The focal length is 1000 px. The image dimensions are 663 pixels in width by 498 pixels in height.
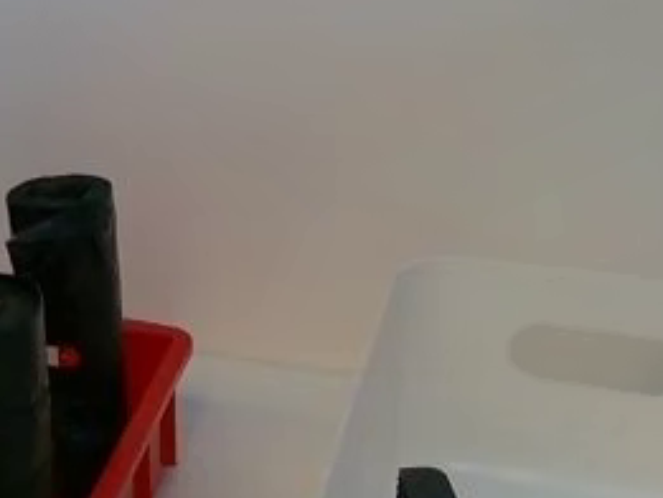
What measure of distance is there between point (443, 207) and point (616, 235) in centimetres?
8.9

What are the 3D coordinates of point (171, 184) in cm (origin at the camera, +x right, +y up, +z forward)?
(-9.4, 3.8, 58.0)

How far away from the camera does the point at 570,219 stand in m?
0.56

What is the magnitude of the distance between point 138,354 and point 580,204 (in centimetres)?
24.4

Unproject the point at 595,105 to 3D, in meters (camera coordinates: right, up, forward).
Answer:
(0.131, 0.073, 0.528)

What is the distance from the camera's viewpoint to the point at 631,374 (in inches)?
19.65

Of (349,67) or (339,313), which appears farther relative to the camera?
(339,313)

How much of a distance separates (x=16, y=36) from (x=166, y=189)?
12.4 centimetres

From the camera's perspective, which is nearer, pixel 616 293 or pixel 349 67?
pixel 616 293

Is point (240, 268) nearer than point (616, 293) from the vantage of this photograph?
No

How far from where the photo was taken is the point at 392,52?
530 millimetres

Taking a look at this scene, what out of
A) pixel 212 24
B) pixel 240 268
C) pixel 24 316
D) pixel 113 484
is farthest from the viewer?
pixel 240 268

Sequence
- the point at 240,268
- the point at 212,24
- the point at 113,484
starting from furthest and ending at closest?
the point at 240,268, the point at 212,24, the point at 113,484

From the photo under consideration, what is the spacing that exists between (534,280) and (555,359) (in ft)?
0.13

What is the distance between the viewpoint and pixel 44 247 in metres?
0.41

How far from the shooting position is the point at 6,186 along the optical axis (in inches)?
23.47

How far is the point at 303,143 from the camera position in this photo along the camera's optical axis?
0.56m

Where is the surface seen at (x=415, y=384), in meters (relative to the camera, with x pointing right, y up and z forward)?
(0.039, -0.066, 0.509)

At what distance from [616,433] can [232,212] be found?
232 millimetres

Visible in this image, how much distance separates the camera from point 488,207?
558 mm

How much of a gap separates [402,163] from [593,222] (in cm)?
10.3

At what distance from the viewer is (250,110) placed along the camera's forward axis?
0.55m

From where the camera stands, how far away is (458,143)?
0.55 metres
